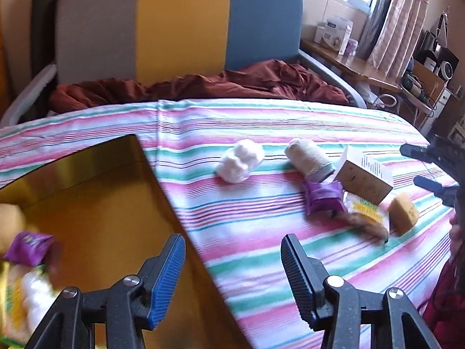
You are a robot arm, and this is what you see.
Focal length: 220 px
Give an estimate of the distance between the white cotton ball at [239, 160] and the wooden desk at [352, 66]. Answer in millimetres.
1060 millimetres

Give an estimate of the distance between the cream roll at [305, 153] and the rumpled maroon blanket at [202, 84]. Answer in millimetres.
268 millimetres

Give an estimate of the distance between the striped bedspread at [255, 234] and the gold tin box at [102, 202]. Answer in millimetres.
196 millimetres

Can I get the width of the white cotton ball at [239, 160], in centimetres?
4.3 centimetres

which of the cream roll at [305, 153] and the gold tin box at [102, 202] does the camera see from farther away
the cream roll

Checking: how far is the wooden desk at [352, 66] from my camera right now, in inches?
36.3 inches

